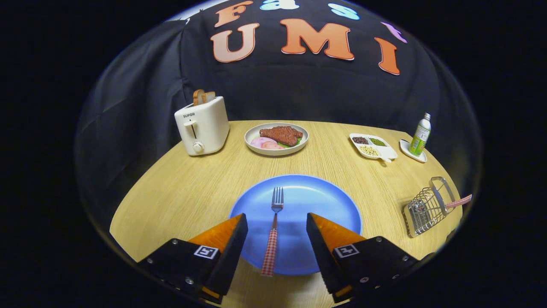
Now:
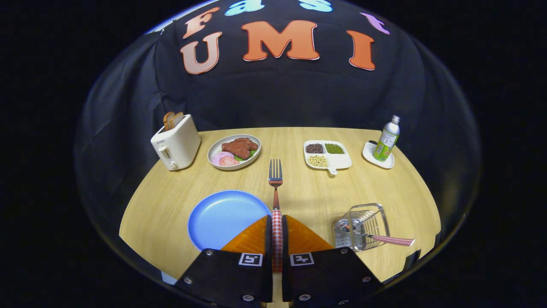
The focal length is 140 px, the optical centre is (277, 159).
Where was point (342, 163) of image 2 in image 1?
[390, 154]
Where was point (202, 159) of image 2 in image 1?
[235, 145]
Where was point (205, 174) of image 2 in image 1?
[242, 160]
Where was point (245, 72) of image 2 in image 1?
[280, 64]
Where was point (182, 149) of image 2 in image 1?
[214, 127]
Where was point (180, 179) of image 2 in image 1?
[205, 165]
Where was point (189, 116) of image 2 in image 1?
[221, 98]
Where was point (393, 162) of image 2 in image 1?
[425, 157]
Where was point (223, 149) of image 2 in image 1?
[262, 135]
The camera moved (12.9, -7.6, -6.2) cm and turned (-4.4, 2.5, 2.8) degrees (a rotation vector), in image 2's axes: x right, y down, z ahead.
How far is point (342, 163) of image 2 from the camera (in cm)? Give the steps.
Same point in image 1: (390, 154)
Lens distortion: too large to triangulate
Estimated depth ≈ 41.0 cm
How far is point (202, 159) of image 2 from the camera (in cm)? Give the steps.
Same point in image 1: (235, 145)
Lens distortion: too large to triangulate
Estimated depth ≈ 48.7 cm
